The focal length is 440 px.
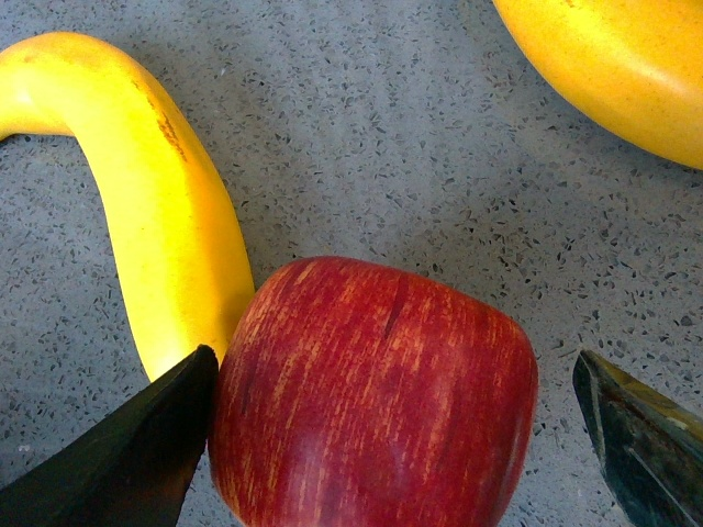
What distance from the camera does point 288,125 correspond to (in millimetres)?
175

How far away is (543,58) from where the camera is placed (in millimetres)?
146

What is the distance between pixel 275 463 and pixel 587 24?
5.70 inches

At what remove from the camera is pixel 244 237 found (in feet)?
0.53

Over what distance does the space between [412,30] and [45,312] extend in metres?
0.18

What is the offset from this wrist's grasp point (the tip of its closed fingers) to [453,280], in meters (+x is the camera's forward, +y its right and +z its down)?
(0.042, 0.025, -0.018)

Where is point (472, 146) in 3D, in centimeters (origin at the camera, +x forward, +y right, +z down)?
(15.9, 4.4, -4.5)

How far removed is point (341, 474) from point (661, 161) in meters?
0.15

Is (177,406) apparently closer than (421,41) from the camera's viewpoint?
Yes

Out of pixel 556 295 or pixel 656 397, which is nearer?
pixel 656 397

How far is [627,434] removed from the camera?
8.2cm

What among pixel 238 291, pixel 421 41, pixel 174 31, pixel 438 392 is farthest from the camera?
pixel 174 31

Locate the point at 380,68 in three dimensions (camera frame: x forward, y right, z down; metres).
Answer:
(0.177, 0.012, -0.082)

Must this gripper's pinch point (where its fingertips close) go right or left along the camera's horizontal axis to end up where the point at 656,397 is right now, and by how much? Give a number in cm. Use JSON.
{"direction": "right", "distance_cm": 4.8}

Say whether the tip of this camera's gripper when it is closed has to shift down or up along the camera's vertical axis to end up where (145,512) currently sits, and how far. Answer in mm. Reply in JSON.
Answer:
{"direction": "down", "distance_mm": 20}

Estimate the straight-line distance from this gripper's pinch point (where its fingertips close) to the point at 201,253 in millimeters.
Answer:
61

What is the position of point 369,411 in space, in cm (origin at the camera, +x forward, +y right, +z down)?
(6.6, 0.3, 2.1)

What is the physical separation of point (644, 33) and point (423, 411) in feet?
0.41

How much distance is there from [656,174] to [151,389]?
16.2 centimetres

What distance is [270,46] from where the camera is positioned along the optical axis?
7.51 inches

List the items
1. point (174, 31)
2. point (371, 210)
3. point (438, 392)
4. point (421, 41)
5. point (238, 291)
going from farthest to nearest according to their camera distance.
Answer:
point (174, 31), point (421, 41), point (371, 210), point (238, 291), point (438, 392)

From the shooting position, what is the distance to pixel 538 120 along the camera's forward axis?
158 millimetres

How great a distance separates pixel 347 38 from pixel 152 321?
141 mm

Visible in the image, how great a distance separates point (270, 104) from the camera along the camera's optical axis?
180 millimetres

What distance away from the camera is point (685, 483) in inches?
2.74

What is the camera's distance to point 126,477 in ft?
0.22
